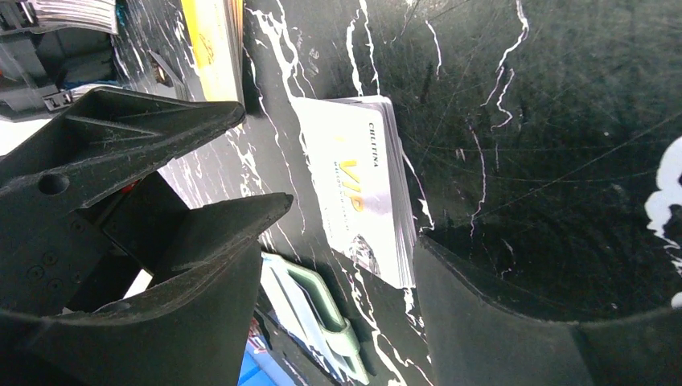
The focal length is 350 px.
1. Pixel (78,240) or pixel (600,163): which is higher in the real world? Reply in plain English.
Pixel (78,240) is higher.
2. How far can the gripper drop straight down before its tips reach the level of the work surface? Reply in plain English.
The drop is 1.1 in.
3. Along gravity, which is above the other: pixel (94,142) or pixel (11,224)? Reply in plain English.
Pixel (11,224) is higher.
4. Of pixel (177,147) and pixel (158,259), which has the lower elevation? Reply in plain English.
It's pixel (177,147).
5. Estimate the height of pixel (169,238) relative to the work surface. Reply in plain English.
It's 3.0 in up.
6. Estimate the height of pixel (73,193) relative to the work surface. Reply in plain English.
Its height is 4.1 in.
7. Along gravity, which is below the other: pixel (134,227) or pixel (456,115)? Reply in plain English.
Pixel (456,115) is lower.
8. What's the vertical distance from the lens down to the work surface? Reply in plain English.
It's 3.6 in up.
